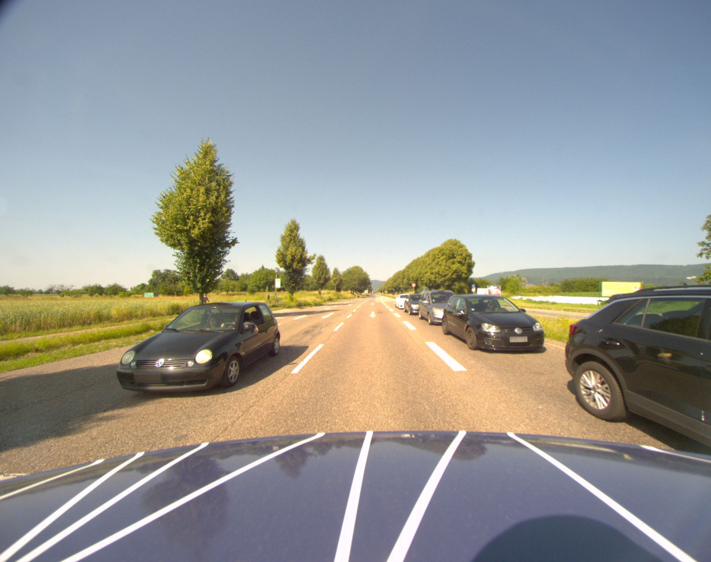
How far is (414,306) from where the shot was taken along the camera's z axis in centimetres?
1795

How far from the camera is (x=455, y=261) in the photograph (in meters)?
74.0

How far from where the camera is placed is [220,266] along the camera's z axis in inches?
721

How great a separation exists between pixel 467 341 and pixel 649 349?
4789mm

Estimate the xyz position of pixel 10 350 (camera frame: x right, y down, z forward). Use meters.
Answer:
(-10.41, 2.14, 8.83)

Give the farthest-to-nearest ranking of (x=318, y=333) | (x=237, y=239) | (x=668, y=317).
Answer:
(x=237, y=239) > (x=318, y=333) > (x=668, y=317)

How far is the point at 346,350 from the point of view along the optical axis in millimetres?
7985

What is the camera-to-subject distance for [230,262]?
1902 centimetres

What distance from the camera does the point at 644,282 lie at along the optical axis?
85.7ft

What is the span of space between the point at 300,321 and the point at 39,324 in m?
12.3

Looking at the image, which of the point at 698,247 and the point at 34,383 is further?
the point at 698,247

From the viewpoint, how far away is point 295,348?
342 inches

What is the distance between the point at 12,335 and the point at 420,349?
17.9 metres

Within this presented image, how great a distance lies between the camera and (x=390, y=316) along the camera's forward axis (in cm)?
1847

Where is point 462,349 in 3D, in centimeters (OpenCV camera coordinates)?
(313, 198, 773)

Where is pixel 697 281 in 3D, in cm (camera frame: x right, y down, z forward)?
(2828, 4, 2111)

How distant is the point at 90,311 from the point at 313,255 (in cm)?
2293

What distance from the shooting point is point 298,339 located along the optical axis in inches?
410

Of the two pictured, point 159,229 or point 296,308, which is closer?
point 159,229

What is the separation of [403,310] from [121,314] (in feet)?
67.1

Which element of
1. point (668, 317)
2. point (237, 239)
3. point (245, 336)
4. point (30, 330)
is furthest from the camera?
point (237, 239)

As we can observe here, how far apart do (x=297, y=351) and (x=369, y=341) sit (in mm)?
2445

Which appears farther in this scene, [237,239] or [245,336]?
[237,239]
